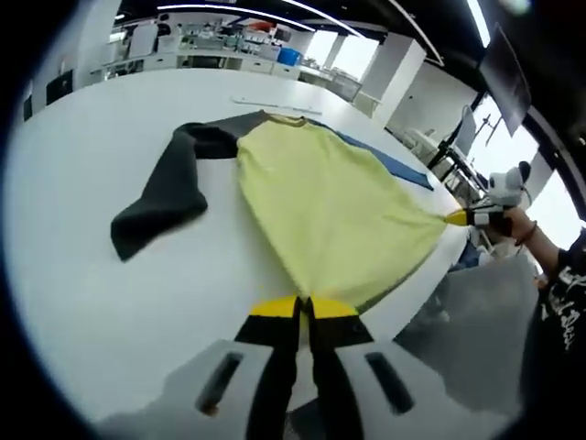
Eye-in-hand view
How far away does the point at 366,64 sit from the point where this was shot?
A: 162 inches
B: 505 inches
C: 893 inches
D: 286 inches

A

Identify the one closer to the camera: the point at 375,179 or the point at 271,190.
A: the point at 271,190
B: the point at 375,179

A

Depth to the point at 162,299, please.
A: 3 inches
B: 7 inches
C: 5 inches
D: 2 inches

C

distance camera the point at 326,332
A: 6 inches
B: 11 inches
C: 1 inch
D: 3 inches

D

What's the distance between the point at 375,179 and the point at 271,190?
A: 2 inches
B: 3 inches
C: 9 inches
D: 6 inches

C

how far away is the point at 269,60 from the camera in this shot
A: 35 inches
B: 71 inches
C: 17 inches

B

For this image, determine the depth of the point at 417,94.
A: 149 inches
B: 228 inches

A

